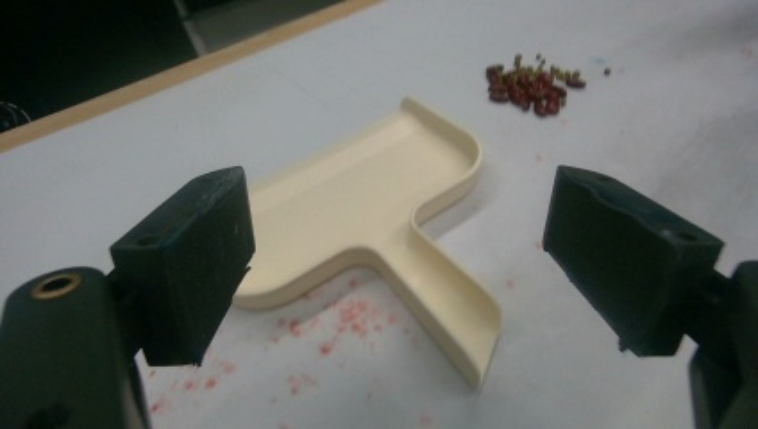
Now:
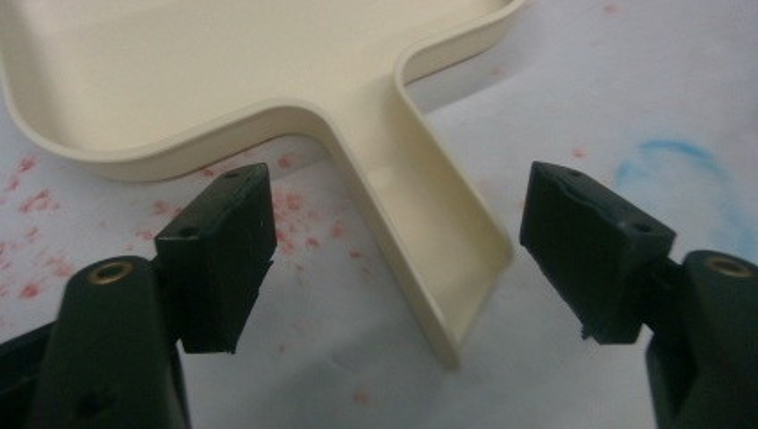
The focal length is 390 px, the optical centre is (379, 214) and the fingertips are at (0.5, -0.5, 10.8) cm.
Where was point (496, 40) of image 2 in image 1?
[470, 189]
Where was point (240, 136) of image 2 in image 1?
[324, 271]
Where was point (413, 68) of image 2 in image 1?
[421, 215]
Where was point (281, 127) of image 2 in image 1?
[348, 262]
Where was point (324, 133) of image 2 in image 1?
[374, 260]
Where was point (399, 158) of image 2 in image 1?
[423, 268]
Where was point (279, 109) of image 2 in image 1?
[347, 251]
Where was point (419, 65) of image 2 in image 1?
[424, 212]
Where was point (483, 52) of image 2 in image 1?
[464, 198]
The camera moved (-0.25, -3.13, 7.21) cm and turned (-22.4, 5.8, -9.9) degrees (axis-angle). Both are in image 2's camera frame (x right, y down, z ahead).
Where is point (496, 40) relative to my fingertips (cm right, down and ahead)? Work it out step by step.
In image 1: (470, 189)
Lens distortion: small
With the camera's turn undone = (470, 189) rotated by (22.4, -5.8, 9.9) degrees = (453, 41)
Disparity in x = 453 - 496 = -43 px
Pixels from centre = 453 - 379 = 74 px
Depth = (focal length * move right - pixels from centre * move ahead) / disparity = (390 * (-0.25) - 74 * 7.21) / (-43) = (-97.5 - 533.54) / (-43) = -631.04 / (-43) = 14.7 cm
Right of the camera = (x - centre x) * depth / focal length = (496 - 379) * 14.7 / 390 = 4.4 cm
Down from the camera = (y - centre y) * depth / focal length = (40 - 214) * 14.7 / 390 = -6.6 cm
Offset = (right, down, depth) - fingertips = (4.4, -6.6, 14.7) - (0.5, -0.5, 10.8) = (3.9, -6.1, 3.9) cm
If I closed now, would that point be between the fingertips? no
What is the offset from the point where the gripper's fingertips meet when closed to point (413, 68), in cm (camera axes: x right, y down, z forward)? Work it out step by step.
In image 1: (421, 215)
Lens distortion: small
With the camera's turn undone = (421, 215) rotated by (22.4, -5.8, 9.9) degrees = (396, 60)
Disparity in x = 396 - 413 = -17 px
Pixels from centre = 396 - 379 = 17 px
Depth = (focal length * move right - pixels from centre * move ahead) / disparity = (390 * (-0.25) - 17 * 7.21) / (-17) = (-97.5 - 122.57) / (-17) = -220.07 / (-17) = 12.9 cm
Right of the camera = (x - centre x) * depth / focal length = (413 - 379) * 12.9 / 390 = 1.1 cm
Down from the camera = (y - centre y) * depth / focal length = (68 - 214) * 12.9 / 390 = -4.8 cm
Offset = (right, down, depth) - fingertips = (1.1, -4.8, 12.9) - (0.5, -0.5, 10.8) = (0.6, -4.3, 2.1) cm
If I closed now, would that point be between the fingertips? no
